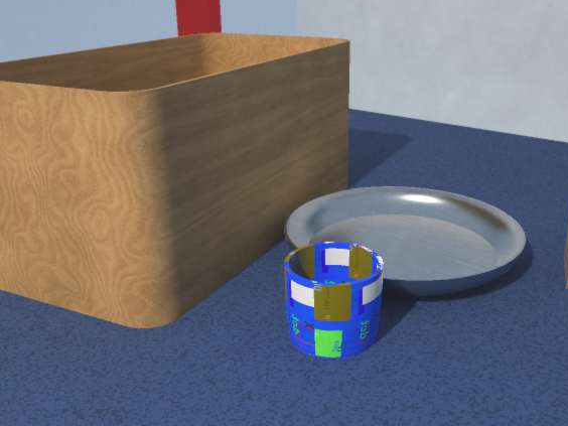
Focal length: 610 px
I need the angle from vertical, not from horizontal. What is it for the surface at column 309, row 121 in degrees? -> 0 degrees
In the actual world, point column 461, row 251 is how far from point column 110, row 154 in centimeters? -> 22.0 cm
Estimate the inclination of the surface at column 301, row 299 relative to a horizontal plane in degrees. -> 89 degrees
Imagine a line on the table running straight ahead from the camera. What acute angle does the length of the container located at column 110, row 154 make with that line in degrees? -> 29 degrees
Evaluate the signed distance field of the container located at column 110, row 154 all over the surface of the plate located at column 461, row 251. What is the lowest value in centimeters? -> 0.6 cm
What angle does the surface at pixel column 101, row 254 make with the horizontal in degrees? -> 90 degrees
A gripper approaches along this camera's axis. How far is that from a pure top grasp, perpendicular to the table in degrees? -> 69 degrees
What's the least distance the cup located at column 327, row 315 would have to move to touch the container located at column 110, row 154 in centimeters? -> 5.4 cm
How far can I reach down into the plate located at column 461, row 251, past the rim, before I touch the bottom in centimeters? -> 1.6 cm
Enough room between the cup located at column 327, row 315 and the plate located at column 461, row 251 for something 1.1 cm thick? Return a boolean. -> false
